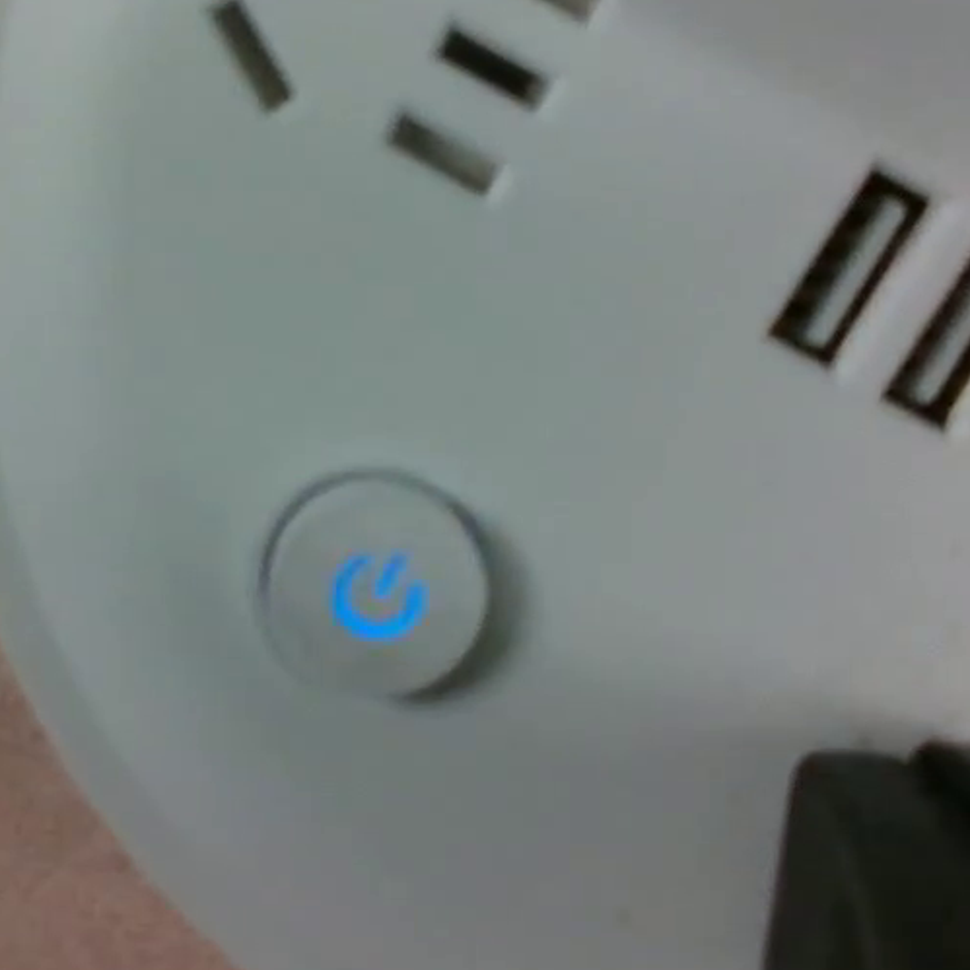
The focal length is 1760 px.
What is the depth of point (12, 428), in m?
0.12
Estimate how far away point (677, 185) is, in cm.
11.4
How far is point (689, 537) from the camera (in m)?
0.12
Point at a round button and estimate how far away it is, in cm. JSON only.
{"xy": [378, 560], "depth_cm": 11.8}
